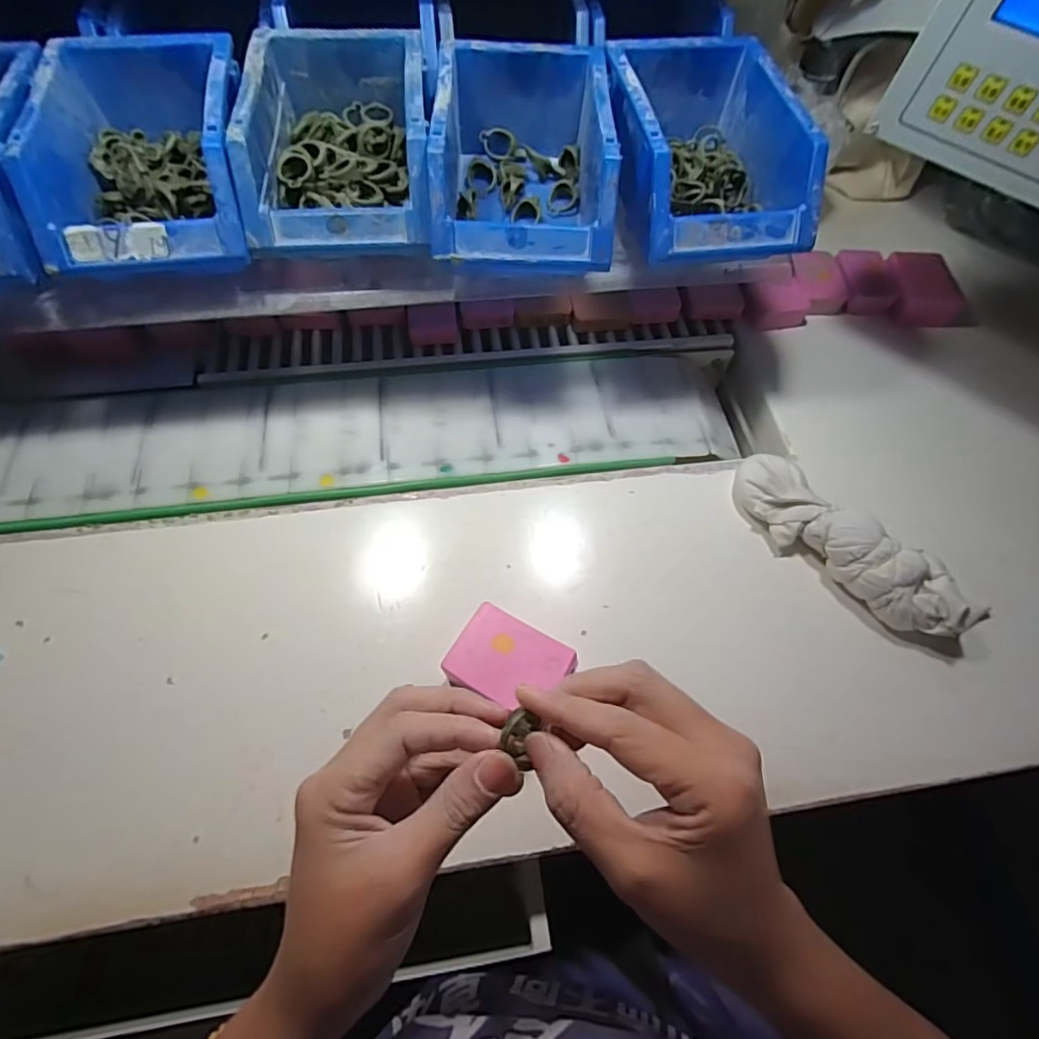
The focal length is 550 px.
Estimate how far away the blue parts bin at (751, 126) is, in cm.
41.1
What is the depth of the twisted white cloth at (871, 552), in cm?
41.5
